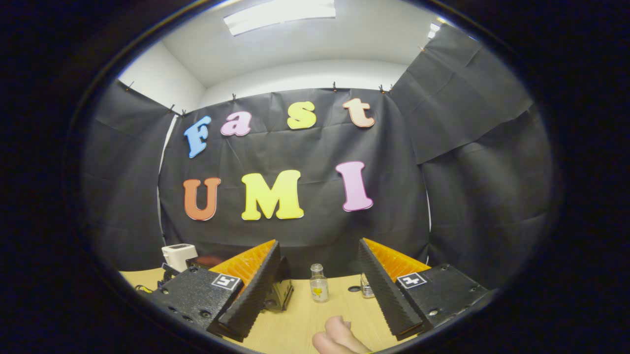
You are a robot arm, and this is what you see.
Of point 214,101 and point 286,291, the one with the larger depth is point 214,101.
Checking point 248,114 against point 261,224, the one with less depth is point 261,224.
Depth comparison of point 390,238 and point 358,143: the farther is point 358,143.
In camera coordinates, point 314,241 has a depth of seventy-seven centimetres.
The segment joining point 314,241 and point 358,143 has a length of sixty-eight centimetres.
